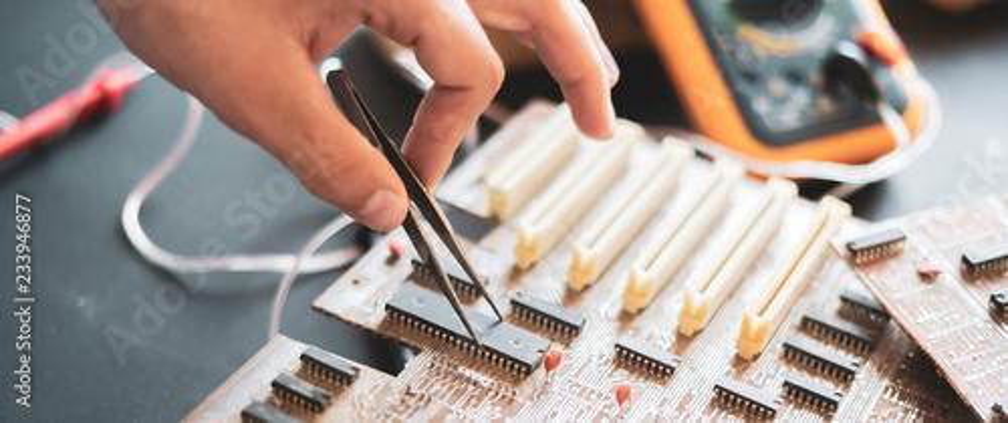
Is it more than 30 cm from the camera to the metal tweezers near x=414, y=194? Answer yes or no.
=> Yes
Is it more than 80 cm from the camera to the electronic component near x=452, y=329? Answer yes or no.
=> No
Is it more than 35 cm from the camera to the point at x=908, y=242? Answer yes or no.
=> Yes
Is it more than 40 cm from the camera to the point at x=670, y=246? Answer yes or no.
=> Yes
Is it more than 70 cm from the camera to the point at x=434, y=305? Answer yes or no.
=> No
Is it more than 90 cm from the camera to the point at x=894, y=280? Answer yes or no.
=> No
